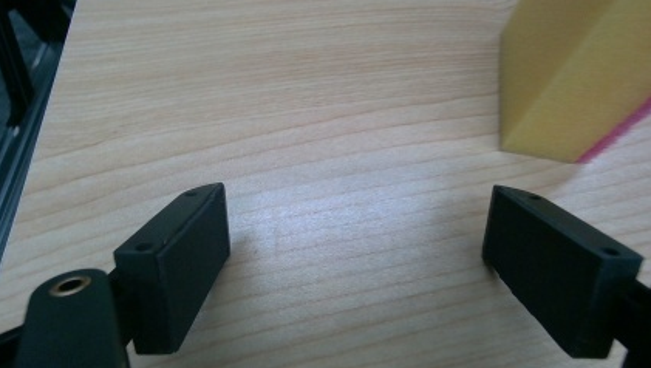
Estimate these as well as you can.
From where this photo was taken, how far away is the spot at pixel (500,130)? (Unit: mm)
126 mm
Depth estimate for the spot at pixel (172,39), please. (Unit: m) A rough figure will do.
0.15 m
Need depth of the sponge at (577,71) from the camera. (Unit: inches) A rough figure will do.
4 in
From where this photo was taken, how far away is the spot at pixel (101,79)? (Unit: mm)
139 mm
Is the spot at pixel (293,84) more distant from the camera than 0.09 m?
yes
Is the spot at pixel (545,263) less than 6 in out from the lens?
yes
